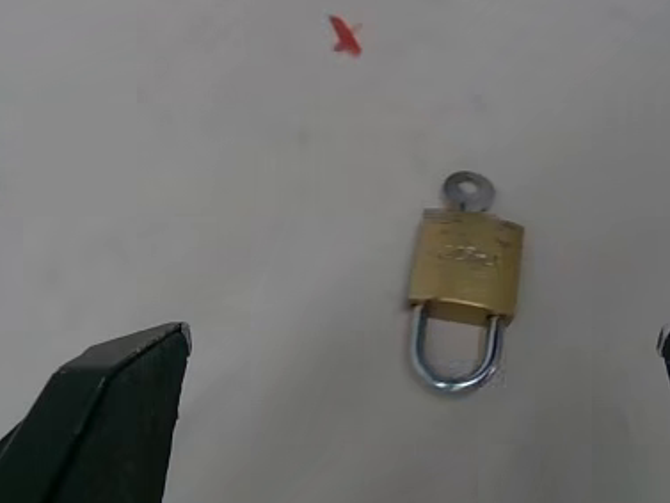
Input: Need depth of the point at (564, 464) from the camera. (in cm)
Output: 12.5 cm
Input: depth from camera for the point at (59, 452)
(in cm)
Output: 6.5 cm
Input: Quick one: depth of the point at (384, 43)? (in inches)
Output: 7.0 in
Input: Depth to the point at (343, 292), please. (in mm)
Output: 148 mm
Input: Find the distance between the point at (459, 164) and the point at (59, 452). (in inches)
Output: 4.6 in
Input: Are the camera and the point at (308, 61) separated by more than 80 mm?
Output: yes
